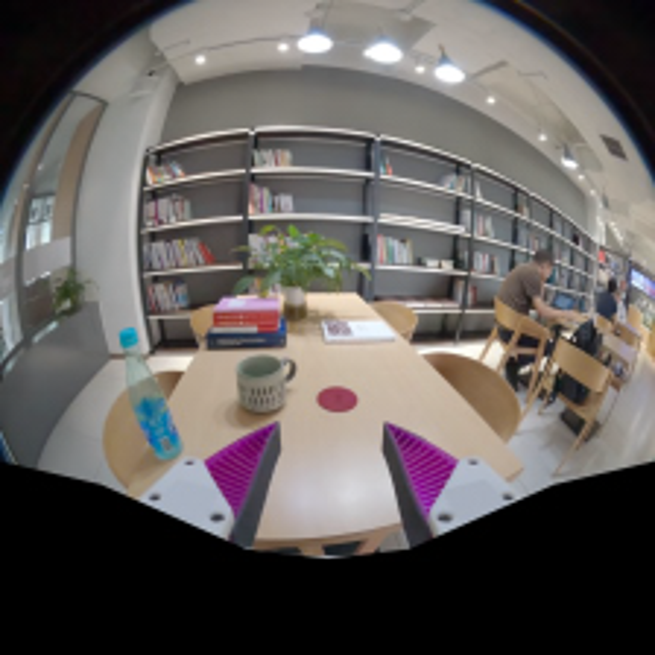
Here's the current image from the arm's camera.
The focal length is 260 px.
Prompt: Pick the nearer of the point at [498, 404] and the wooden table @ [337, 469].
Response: the wooden table @ [337, 469]

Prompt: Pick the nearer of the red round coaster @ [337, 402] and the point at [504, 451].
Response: the point at [504, 451]

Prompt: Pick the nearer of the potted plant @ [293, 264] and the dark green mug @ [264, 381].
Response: the dark green mug

